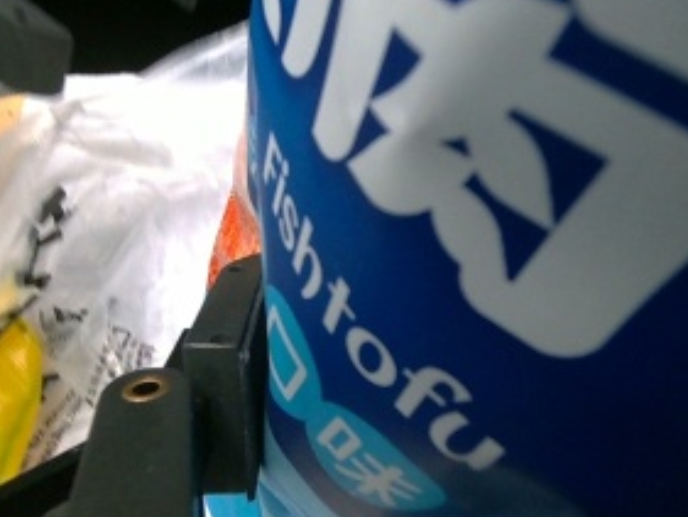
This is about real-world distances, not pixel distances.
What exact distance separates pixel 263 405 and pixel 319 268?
0.037 m

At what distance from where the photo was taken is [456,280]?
4.9cm

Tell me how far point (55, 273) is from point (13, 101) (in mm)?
181

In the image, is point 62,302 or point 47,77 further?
point 62,302

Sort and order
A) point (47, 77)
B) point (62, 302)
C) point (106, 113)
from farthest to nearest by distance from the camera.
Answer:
point (62, 302)
point (106, 113)
point (47, 77)

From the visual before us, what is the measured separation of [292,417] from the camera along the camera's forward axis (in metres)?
0.073

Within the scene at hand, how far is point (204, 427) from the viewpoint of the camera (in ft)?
0.267

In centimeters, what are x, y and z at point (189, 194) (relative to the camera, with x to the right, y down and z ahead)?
(-7.4, -3.1, 25.4)

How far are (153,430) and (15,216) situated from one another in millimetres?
147

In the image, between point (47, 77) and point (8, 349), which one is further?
point (8, 349)

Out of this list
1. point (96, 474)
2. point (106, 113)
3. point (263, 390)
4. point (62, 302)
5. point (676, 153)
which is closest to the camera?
point (676, 153)

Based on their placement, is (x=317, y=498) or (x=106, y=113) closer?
(x=317, y=498)

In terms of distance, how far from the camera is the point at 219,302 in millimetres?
92

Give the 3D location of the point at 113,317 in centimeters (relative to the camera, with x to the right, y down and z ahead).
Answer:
(-9.6, 2.4, 21.8)

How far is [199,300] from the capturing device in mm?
233

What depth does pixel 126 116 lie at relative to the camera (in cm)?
18.3

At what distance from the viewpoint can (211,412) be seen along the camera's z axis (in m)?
0.082

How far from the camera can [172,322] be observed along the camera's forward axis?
0.222 meters

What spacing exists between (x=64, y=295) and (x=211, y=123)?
0.096 metres

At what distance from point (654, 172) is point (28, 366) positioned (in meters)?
0.207

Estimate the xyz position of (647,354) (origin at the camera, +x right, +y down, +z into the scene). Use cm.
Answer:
(2.5, 0.8, 4.4)

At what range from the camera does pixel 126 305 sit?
223 mm

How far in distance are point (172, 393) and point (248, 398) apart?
1.2 centimetres
